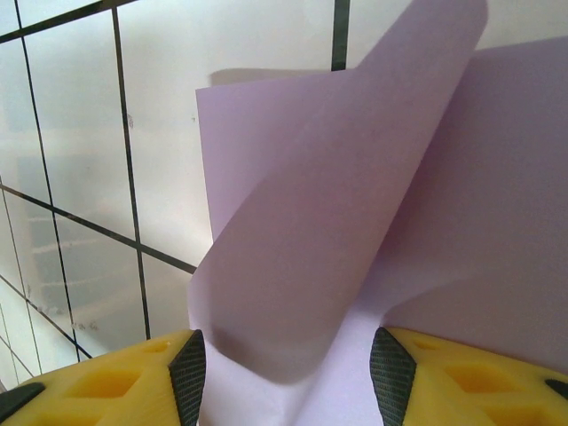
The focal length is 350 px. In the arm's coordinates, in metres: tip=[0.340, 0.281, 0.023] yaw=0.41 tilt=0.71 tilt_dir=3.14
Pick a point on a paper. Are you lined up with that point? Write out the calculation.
Paper: pixel (275, 286)
Going straight down, the gripper lands at: (316, 327)
Error right in the picture ~ -0.011 m
Error up in the picture ~ 0.011 m
Picture right, in the arm's axes = (cos(yaw), sin(yaw)) = (cos(0.41), sin(0.41)) = (0.917, 0.399)
Picture up, in the arm's axes = (-sin(yaw), cos(yaw)) = (-0.399, 0.917)
Move = error right * picture right + error up * picture up = -0.011 * (0.917, 0.399) + 0.011 * (-0.399, 0.917) = (-0.014, 0.006) m
Goal = tip + move = (0.340, 0.281) + (-0.014, 0.006) = (0.326, 0.287) m
Distance to move = sqrt((-0.014)**2 + 0.006**2) = 0.015 m
Lined up (within 0.02 m)? 0.015 < 0.02, so yes
